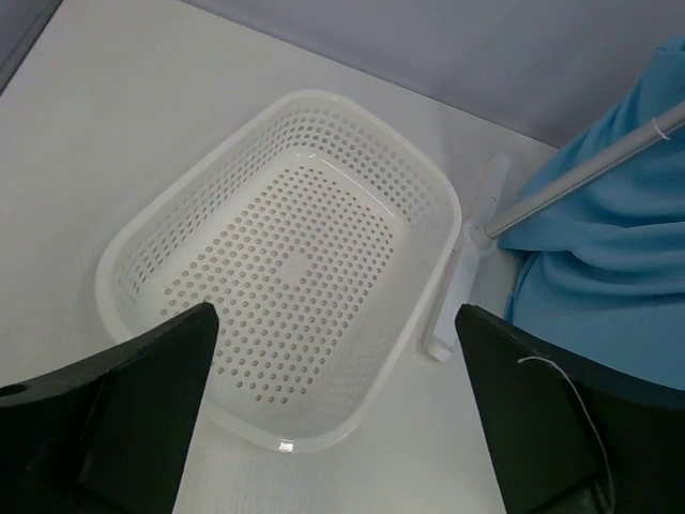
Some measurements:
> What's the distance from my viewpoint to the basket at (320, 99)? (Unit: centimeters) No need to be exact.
47
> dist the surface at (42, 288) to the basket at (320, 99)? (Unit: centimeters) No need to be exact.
33
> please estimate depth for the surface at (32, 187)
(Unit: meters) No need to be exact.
0.39
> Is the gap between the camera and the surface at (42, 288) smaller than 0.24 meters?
no
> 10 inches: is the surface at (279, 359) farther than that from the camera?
yes
